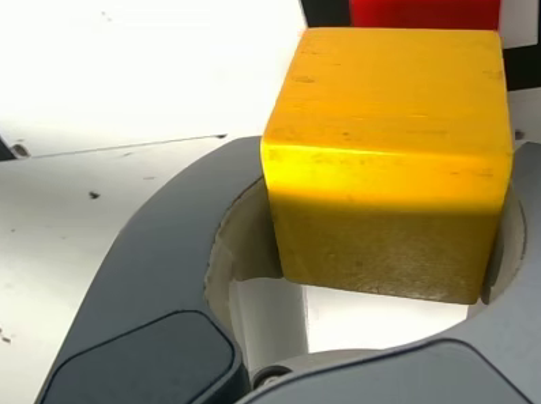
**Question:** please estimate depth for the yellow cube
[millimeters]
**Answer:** 86mm.

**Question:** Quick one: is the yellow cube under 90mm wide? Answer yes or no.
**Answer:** Yes.

